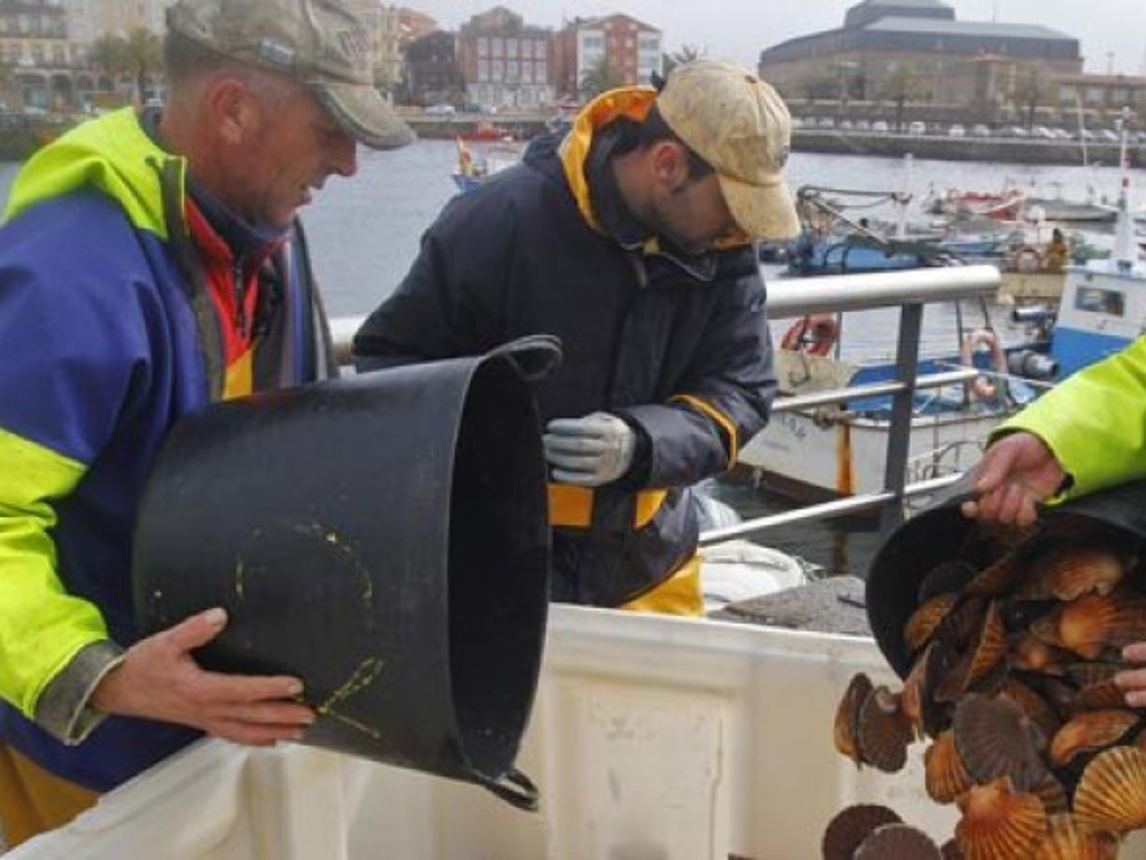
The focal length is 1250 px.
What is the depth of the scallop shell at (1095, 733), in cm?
160.3
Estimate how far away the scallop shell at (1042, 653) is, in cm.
173.2
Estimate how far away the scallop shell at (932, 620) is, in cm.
181.6
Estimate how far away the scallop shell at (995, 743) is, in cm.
160.8
